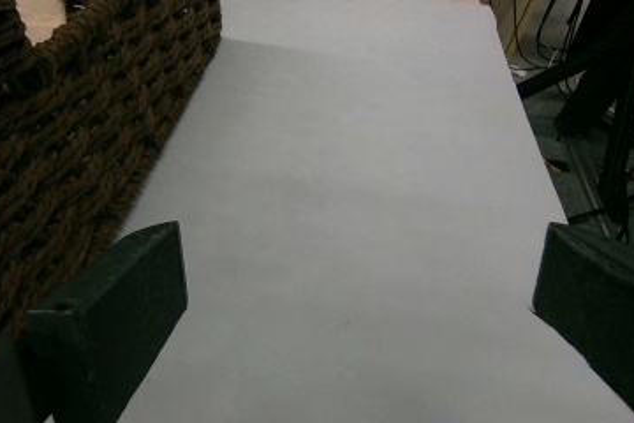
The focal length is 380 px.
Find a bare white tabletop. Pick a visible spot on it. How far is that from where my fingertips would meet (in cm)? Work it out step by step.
Where the fingertips would meet: at (355, 233), depth ~ 11.2 cm
Bare white tabletop: at (358, 177), depth ~ 21.0 cm
Ahead = object depth - fingertip depth = 21.0 - 11.2 = 9.8 cm
Right of the fingertips ~ 0.9 cm
Down from the fingertips ~ -2.5 cm
Total distance = sqrt(ahead**2 + right**2 + down**2) = sqrt(9.8**2 + 0.9**2 + (-2.5)**2) = 10.2 cm
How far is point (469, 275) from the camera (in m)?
0.18
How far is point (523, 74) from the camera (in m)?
1.43
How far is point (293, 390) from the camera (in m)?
0.14
